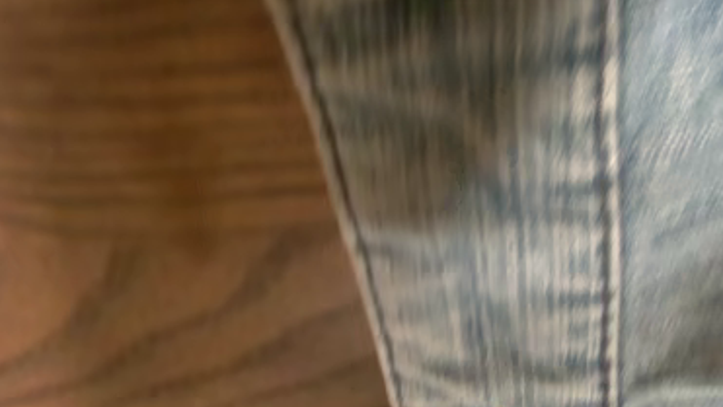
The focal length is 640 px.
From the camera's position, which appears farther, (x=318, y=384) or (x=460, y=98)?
(x=318, y=384)

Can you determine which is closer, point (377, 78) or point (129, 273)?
point (377, 78)

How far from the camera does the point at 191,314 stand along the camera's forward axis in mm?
125

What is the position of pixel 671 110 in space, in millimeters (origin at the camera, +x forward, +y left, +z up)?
(94, -48, 15)

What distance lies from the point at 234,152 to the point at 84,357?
0.06 m

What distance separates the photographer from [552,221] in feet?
0.34

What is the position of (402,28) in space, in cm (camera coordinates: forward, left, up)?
(9.5, -0.6, 2.6)

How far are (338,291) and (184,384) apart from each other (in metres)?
0.04

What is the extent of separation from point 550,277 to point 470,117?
32mm

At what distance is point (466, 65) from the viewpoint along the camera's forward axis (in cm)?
9.5

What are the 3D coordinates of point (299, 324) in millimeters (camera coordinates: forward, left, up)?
(122, 12, -23)

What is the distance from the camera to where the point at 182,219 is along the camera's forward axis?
0.12 metres

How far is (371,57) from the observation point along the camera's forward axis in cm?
9.8

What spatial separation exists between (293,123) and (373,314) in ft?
0.12

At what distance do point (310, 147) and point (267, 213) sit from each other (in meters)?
0.01

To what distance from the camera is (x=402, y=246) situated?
11.0 cm

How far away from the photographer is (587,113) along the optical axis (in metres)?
0.10

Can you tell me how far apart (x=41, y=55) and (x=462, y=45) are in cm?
6.7

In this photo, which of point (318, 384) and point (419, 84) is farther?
point (318, 384)

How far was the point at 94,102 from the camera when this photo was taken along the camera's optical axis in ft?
0.36

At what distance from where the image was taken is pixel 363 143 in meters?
0.10
